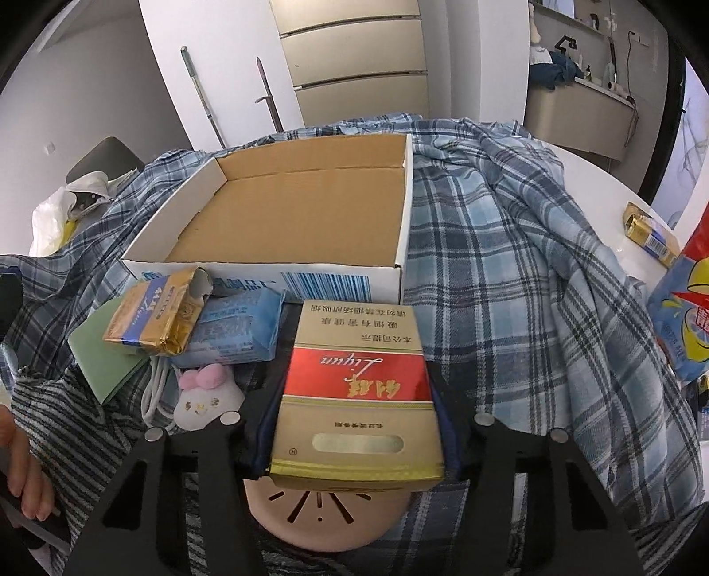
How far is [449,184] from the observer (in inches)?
9.14

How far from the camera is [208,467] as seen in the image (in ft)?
0.174

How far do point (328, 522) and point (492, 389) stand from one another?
0.337ft

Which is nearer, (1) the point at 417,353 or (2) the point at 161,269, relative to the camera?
(1) the point at 417,353

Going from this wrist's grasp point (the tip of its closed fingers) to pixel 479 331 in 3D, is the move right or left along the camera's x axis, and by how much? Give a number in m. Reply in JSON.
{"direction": "right", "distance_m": 0.071}

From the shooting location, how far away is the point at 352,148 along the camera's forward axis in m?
0.253

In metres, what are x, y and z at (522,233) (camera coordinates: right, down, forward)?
(0.131, -0.048, 0.178)

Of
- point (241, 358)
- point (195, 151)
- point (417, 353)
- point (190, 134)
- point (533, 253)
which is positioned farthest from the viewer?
point (190, 134)

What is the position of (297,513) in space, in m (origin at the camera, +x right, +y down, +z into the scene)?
(-0.025, 0.094, 0.089)

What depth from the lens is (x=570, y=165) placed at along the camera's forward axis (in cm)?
25.1

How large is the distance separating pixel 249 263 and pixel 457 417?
0.128m

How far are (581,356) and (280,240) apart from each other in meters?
0.227

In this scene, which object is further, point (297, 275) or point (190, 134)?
point (190, 134)

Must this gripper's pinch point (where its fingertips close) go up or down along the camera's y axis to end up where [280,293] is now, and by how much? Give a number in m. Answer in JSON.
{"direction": "up", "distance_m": 0.038}

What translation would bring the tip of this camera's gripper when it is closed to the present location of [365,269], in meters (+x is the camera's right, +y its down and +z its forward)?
(0.005, -0.049, 0.004)

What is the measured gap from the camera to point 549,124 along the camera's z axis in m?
0.852

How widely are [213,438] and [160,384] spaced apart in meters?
0.119

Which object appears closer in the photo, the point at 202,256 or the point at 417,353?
the point at 417,353

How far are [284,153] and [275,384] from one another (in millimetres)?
265

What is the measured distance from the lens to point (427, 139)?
28.4 centimetres

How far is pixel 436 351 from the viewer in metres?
0.143

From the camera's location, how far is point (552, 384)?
11.7 cm

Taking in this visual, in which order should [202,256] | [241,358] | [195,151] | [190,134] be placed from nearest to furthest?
[241,358] → [202,256] → [195,151] → [190,134]

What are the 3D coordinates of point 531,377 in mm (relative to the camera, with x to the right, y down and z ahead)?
(98, 45, 122)

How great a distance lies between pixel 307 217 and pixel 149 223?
0.528ft

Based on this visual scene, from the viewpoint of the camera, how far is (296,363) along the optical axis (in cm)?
10.1

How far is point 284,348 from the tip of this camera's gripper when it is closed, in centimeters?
5.1
